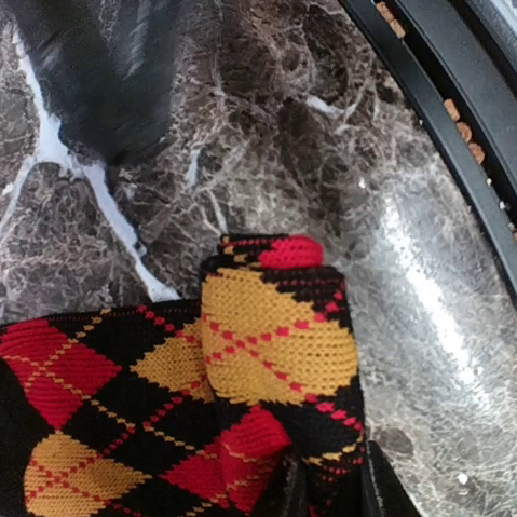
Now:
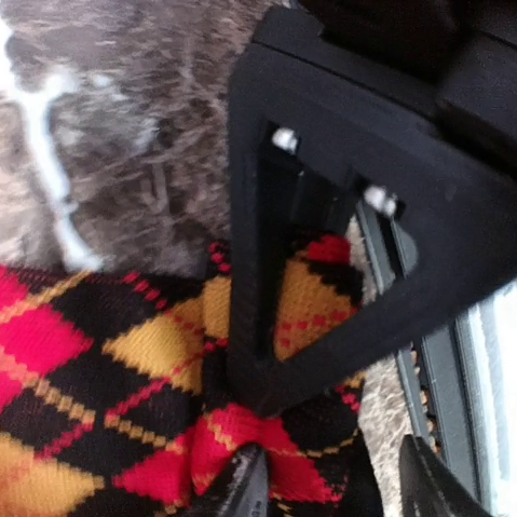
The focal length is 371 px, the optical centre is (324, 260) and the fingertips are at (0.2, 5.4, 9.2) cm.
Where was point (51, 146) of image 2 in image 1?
[116, 203]
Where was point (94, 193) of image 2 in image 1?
[159, 233]
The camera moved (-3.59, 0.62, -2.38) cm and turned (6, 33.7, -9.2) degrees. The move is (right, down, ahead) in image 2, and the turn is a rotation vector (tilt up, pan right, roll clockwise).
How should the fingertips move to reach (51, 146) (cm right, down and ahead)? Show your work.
In image 1: (116, 203)
Lens distortion: large, but it mostly cancels out here
Without the rotation = (116, 203) rotated by (-6, -33.7, 9.2) degrees = (-358, 124)
Shift in x = -358 - 51 = -409 px
Pixels from centre = -358 - 324 = -682 px
Depth = (focal length × move right - pixels from centre × move ahead) / shift = (371 × (-3.59) - (-682) × (-2.38)) / (-409) = (-1331.89 - 1623.16) / (-409) = -2955.05 / (-409) = 7.2 cm
Right of the camera ≈ -6.8 cm
Down from the camera ≈ -2.9 cm
Offset = (right, down, depth) - fingertips = (-6.8, -2.9, 7.2) - (0.2, 5.4, 9.2) = (-7.0, -8.3, -2.0) cm
Would the fingertips close on that exact spot? no
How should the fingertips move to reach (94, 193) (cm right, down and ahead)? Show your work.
In image 1: (159, 233)
Lens distortion: large, but it mostly cancels out here
Without the rotation = (159, 233) rotated by (-6, -33.7, 9.2) degrees = (-246, 198)
Shift in x = -246 - 94 = -340 px
Pixels from centre = -246 - 324 = -570 px
Depth = (focal length × move right - pixels from centre × move ahead) / shift = (371 × (-3.59) - (-570) × (-2.38)) / (-340) = (-1331.89 - 1356.6) / (-340) = -2688.49 / (-340) = 7.9 cm
Right of the camera ≈ -5.7 cm
Down from the camera ≈ -1.7 cm
Offset = (right, down, depth) - fingertips = (-5.7, -1.7, 7.9) - (0.2, 5.4, 9.2) = (-5.9, -7.1, -1.3) cm
Would the fingertips close on that exact spot? no
